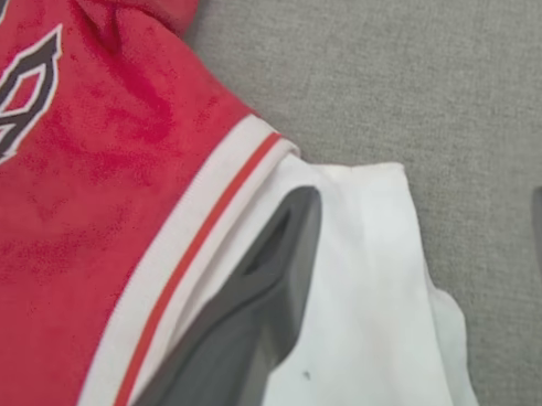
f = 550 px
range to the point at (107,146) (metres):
0.203
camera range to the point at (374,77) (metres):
0.218
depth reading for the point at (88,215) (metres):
0.188
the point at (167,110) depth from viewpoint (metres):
0.202
